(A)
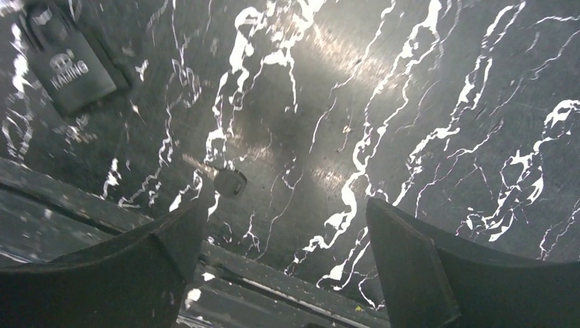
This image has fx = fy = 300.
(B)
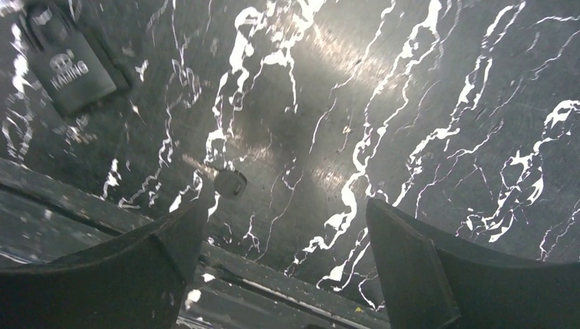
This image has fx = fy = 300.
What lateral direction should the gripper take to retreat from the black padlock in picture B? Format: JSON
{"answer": "right"}
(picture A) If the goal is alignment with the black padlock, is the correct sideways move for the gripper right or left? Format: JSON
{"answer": "left"}
